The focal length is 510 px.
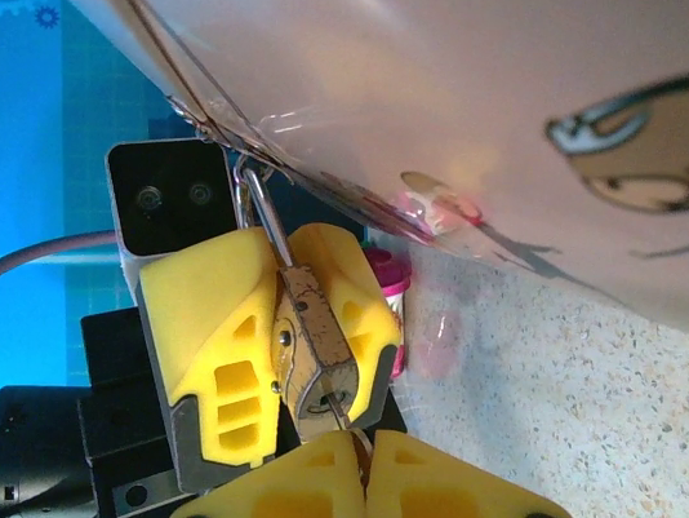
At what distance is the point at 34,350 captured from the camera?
679 millimetres

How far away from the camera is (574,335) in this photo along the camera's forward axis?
223 mm

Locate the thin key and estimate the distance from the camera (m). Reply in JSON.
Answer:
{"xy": [343, 416], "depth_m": 0.109}

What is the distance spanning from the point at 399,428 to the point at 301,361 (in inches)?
3.46

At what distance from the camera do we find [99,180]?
0.701 m

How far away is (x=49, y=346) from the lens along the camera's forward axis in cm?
68.2

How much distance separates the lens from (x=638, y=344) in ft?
0.603

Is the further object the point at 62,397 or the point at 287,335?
the point at 62,397

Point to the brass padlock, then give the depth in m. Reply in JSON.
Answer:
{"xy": [312, 345], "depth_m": 0.094}

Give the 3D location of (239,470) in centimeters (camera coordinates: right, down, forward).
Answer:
(-2.8, 5.6, 13.2)

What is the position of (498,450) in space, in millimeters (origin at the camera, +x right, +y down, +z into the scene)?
(92, 115, 296)

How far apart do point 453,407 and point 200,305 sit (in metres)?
0.301

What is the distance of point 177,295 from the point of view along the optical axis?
11.1 centimetres

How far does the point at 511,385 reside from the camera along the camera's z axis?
28.2 cm

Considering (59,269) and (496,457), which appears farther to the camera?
(59,269)

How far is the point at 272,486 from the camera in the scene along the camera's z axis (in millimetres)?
71

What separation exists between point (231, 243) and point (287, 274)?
15 mm

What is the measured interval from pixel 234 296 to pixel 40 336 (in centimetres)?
70.2

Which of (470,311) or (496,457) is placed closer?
(496,457)
